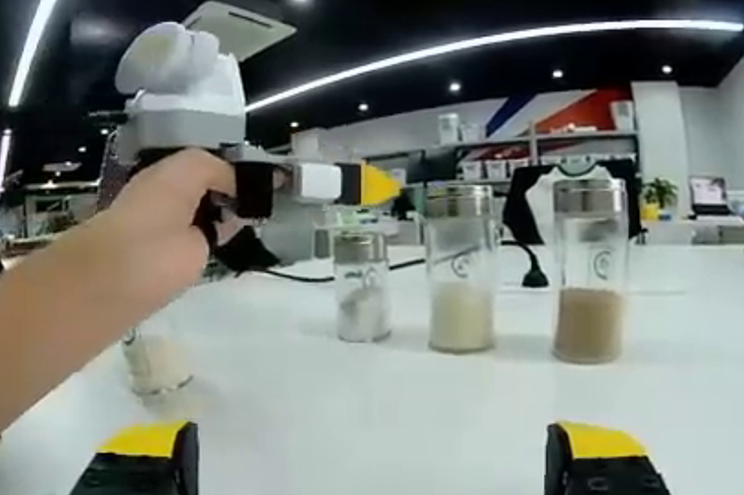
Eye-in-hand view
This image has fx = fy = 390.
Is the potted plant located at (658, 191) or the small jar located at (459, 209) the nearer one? The small jar.
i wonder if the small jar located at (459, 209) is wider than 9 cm No
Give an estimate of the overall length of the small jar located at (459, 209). Probably 11.8 cm.
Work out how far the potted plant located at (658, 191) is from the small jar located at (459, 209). About 302.7 cm, straight-line.
